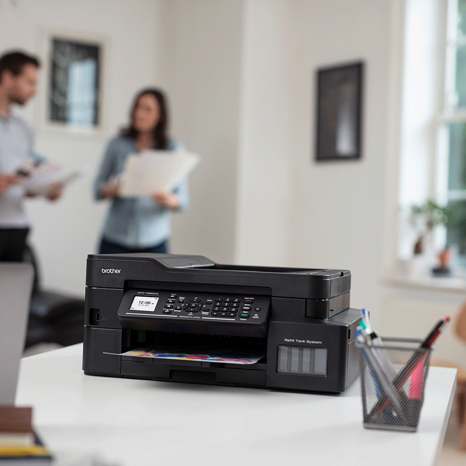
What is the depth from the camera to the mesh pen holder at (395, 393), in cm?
88.8
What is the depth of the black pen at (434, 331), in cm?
90.9
